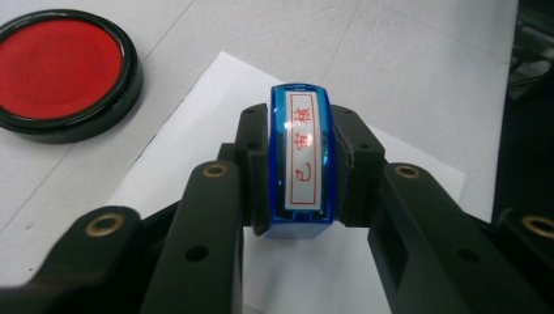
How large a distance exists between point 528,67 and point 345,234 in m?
1.458

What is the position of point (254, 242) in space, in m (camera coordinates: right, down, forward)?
(-0.010, 0.038, 0.126)

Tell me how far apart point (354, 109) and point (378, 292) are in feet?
0.304

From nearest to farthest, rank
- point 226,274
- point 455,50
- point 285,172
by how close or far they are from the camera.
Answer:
point 226,274 → point 285,172 → point 455,50

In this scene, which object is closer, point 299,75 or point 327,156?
point 327,156

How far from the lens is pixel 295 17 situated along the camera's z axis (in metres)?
0.177

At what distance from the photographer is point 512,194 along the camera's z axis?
156mm

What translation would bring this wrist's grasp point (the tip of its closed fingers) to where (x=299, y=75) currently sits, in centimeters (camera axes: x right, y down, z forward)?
(0.8, -4.2, 5.4)

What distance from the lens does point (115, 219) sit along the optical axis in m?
0.060

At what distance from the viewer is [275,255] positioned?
0.125 m

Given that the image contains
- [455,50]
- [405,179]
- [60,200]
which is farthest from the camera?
[455,50]

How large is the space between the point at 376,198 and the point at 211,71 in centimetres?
11.3

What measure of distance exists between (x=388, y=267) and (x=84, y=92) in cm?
14.2

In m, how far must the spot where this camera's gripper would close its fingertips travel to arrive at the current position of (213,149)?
0.047

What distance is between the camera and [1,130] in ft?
0.424

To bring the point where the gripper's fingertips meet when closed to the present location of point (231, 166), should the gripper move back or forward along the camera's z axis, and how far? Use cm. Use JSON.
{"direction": "back", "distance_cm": 2.7}

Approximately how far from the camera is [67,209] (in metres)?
0.120

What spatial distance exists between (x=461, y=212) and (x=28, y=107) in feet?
0.539

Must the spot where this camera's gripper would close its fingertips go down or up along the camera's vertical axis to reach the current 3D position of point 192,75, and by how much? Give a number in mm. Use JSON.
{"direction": "up", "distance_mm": 39}

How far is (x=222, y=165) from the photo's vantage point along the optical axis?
8.1 centimetres

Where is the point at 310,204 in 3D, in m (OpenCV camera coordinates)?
(0.011, 0.016, 0.095)

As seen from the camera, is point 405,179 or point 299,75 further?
point 299,75

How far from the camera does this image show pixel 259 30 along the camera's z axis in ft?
0.556

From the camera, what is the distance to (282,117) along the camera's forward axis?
99mm

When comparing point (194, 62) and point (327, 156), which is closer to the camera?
point (327, 156)

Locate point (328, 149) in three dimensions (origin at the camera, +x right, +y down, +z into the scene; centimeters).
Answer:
(1.7, -0.2, 9.5)

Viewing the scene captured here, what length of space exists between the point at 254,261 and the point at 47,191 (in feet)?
0.310
